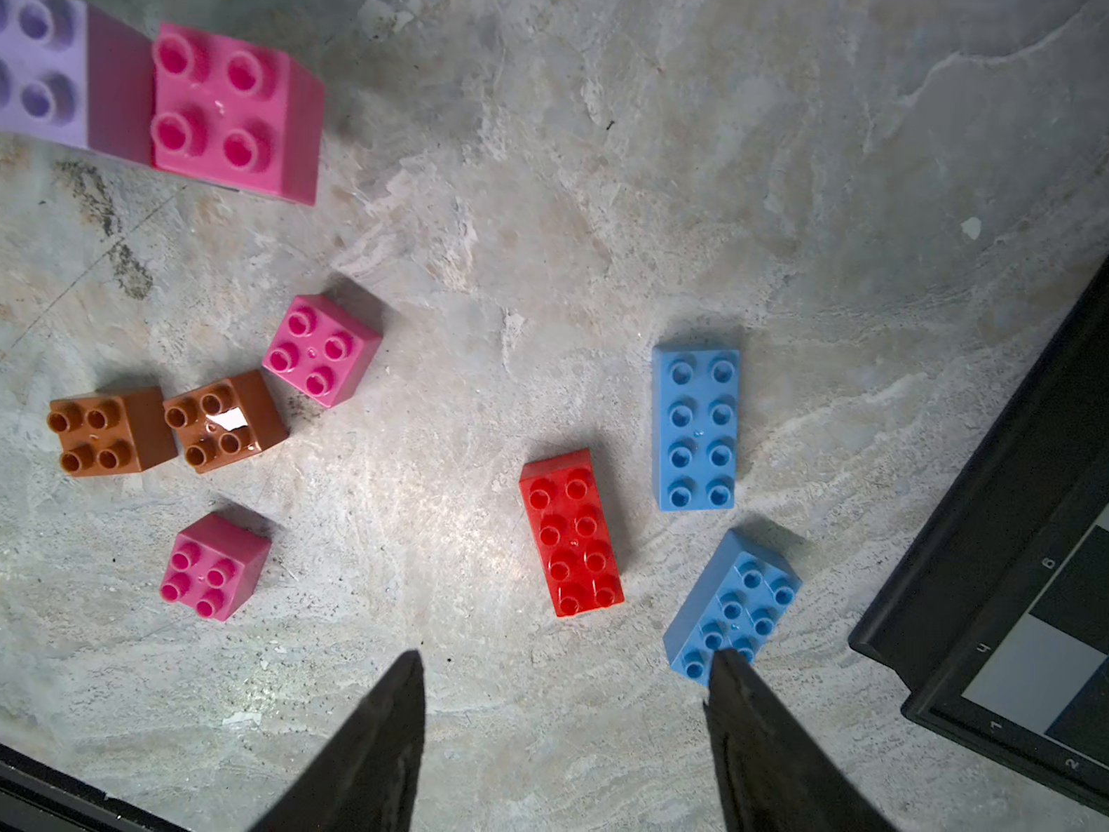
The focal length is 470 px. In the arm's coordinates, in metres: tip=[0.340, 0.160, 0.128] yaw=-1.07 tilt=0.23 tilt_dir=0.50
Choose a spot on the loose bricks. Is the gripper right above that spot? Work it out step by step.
Loose bricks: at (571, 533)
Where the gripper would land: (561, 473)
Error right in the image ≈ 0.004 m
Error up in the image ≈ -0.025 m
Image right, in the arm's axes = (cos(yaw), sin(yaw)) = (cos(-1.07), sin(-1.07)) = (0.480, -0.877)
Image up, in the arm's axes = (-sin(yaw), cos(yaw)) = (0.877, 0.480)
Move = error right · image right + error up · image up = 0.004 · (0.480, -0.877) + (-0.025) · (0.877, 0.480) = (-0.020, -0.016) m
New position = tip + move = (0.340, 0.160) + (-0.020, -0.016) = (0.320, 0.144) m
Distance to move = √((-0.020)² + (-0.016)²) = 0.026 m
Lined up (within 0.02 m)? 0.026 ≥ 0.02, so no
